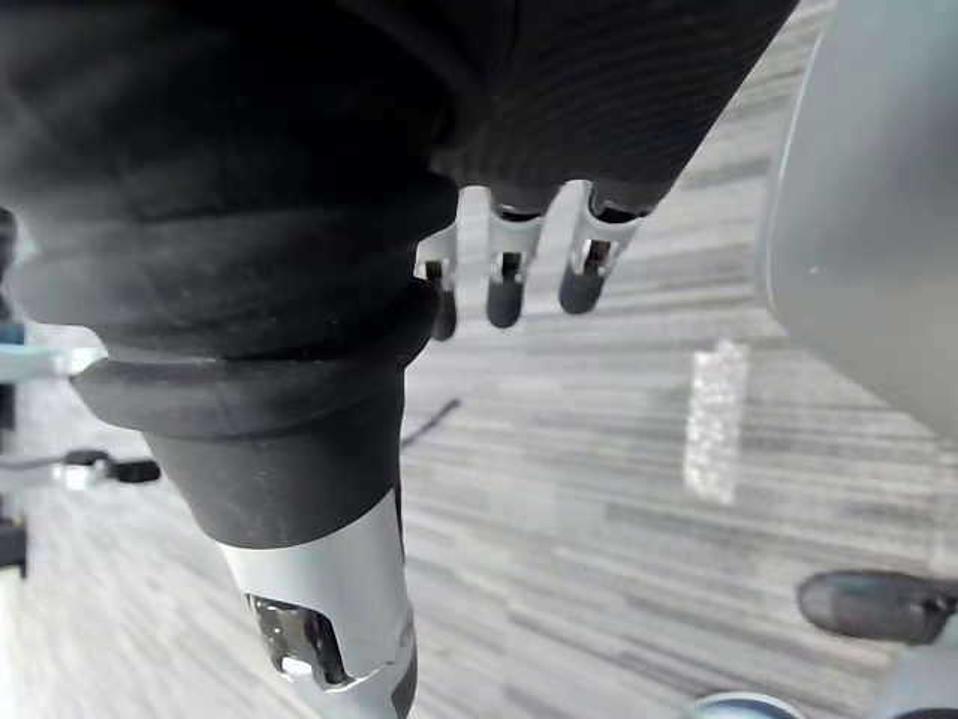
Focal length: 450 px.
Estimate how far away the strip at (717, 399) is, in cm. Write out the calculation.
Real span ≈ 20.8 cm
Edges: (707, 500), (724, 338)
Span in the image = √((724 − 707)² + (500 − 338)²) = 163 px
Depth = focal length × real span / span in the image = 450 × 20.8 / 163 = 57.4 cm
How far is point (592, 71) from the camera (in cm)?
7.0
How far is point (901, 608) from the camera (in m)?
0.458
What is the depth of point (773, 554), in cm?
53.5
